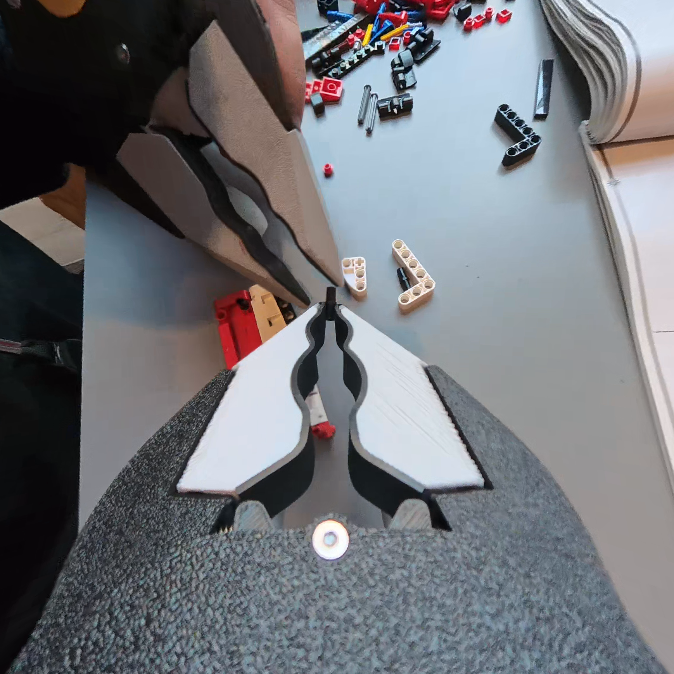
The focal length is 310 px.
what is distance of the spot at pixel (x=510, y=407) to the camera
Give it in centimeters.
16.2 centimeters
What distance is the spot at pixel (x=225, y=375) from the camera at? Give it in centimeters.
9.3 centimeters
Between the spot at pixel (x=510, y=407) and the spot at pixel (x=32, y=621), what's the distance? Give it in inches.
12.3 inches
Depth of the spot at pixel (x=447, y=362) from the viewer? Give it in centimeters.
17.4 centimeters
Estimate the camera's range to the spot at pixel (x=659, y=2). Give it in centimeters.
17.6 centimeters
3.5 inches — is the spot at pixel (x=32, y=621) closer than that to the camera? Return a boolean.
false
